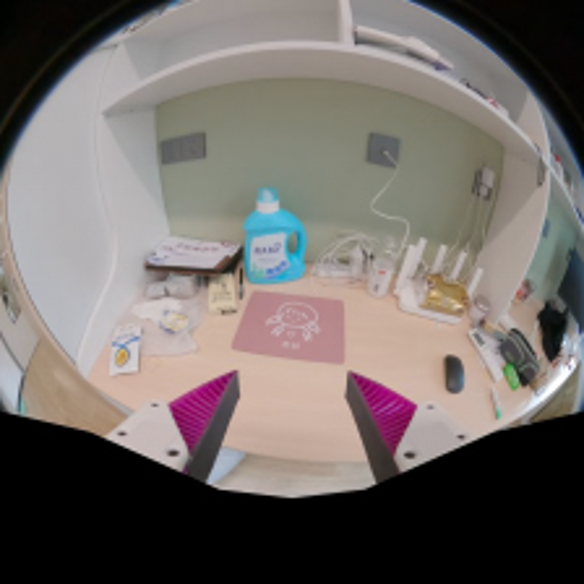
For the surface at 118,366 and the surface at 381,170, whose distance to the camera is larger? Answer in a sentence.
It would be the surface at 381,170.
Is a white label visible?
Yes.
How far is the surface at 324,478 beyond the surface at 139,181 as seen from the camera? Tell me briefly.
Close to 0.313m.
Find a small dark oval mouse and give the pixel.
452,374
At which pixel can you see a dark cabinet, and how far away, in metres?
There isn't a dark cabinet in this view.
